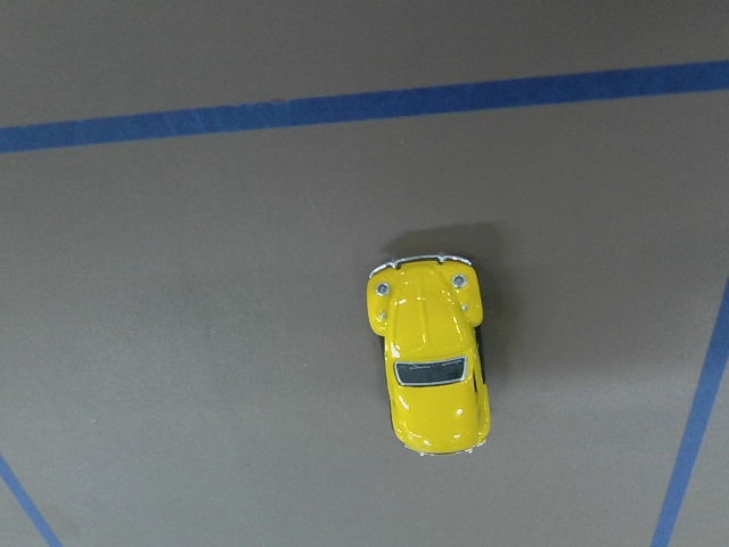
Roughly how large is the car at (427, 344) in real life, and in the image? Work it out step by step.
Physical size ≈ 8.8 cm
Endpoints: (421, 255), (435, 454)
Size in pixels = √((435 − 421)² + (454 − 255)²) = 199 px
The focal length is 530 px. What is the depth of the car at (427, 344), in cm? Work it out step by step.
Depth = focal length × physical size / size in pixels = 530 × 8.8 / 199 = 23.4 cm
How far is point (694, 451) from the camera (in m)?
0.28
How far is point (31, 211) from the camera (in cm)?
23.0
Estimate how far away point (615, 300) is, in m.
0.23
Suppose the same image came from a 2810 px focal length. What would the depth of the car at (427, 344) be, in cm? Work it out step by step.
Depth = focal length × physical size / size in pixels = 2810 × 8.8 / 199 = 124.3 cm
